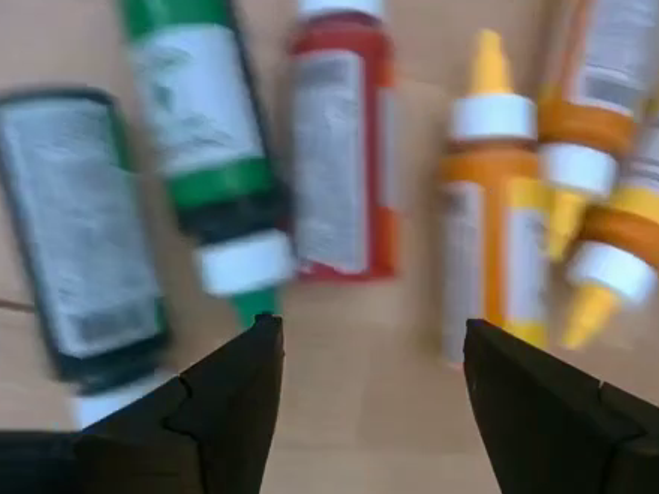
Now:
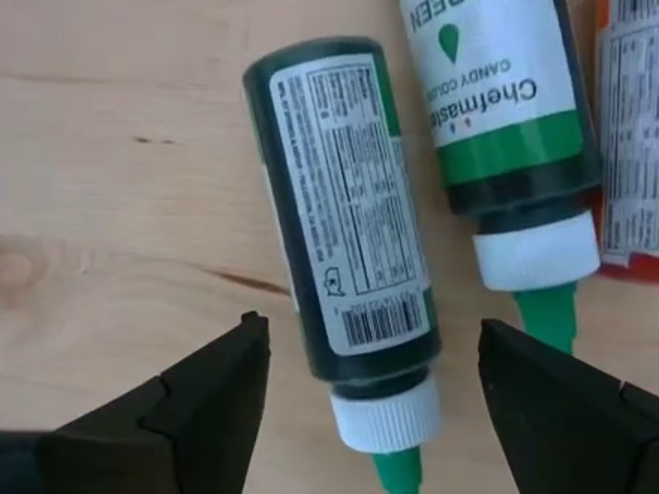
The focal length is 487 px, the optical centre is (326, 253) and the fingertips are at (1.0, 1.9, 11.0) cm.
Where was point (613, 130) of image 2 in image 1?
[296, 171]
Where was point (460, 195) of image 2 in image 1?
[182, 217]
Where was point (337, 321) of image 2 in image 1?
[70, 326]
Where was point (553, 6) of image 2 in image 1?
[242, 80]
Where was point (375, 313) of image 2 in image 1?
[106, 318]
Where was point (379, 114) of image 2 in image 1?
[103, 151]
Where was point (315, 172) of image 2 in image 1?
[45, 197]
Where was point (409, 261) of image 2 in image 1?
[137, 273]
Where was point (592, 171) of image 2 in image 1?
[277, 199]
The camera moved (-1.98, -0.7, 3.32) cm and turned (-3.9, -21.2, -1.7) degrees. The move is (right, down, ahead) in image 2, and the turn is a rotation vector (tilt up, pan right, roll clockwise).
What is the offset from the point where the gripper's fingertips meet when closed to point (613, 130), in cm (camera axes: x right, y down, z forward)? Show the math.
Match in image 1: (296, 171)
Lens distortion: small
With the camera's turn undone = (296, 171) rotated by (3.9, 21.2, 1.7) degrees = (485, 133)
Shift in x = 485 - 613 = -128 px
Pixels from centre = 485 - 326 = 159 px
Depth = (focal length × move right - pixels from centre × move ahead) / shift = (487 × (-1.98) - 159 × 3.32) / (-128) = (-964.26 - 527.88) / (-128) = -1492.14 / (-128) = 11.7 cm
Right of the camera = (x - centre x) × depth / focal length = (613 - 326) × 11.7 / 487 = 6.9 cm
Down from the camera = (y - centre y) × depth / focal length = (130 - 253) × 11.7 / 487 = -3.0 cm
From the fingertips = (right, down, depth) - fingertips = (6.9, -3.0, 11.7) - (1.0, 1.9, 11.0) = (5.9, -4.9, 0.7) cm
Would the fingertips close on that exact spot? no
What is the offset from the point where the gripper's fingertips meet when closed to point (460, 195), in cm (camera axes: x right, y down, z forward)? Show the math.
Match in image 1: (182, 217)
Lens distortion: small
With the camera's turn undone = (182, 217) rotated by (3.9, 21.2, 1.7) degrees = (368, 184)
Shift in x = 368 - 460 = -92 px
Pixels from centre = 368 - 326 = 42 px
Depth = (focal length × move right - pixels from centre × move ahead) / shift = (487 × (-1.98) - 42 × 3.32) / (-92) = (-964.26 - 139.44) / (-92) = -1103.7 / (-92) = 12.0 cm
Right of the camera = (x - centre x) × depth / focal length = (460 - 326) × 12.0 / 487 = 3.3 cm
Down from the camera = (y - centre y) × depth / focal length = (195 - 253) × 12.0 / 487 = -1.4 cm
From the fingertips = (right, down, depth) - fingertips = (3.3, -1.4, 12.0) - (1.0, 1.9, 11.0) = (2.3, -3.3, 1.0) cm
Would the fingertips close on that exact spot? no
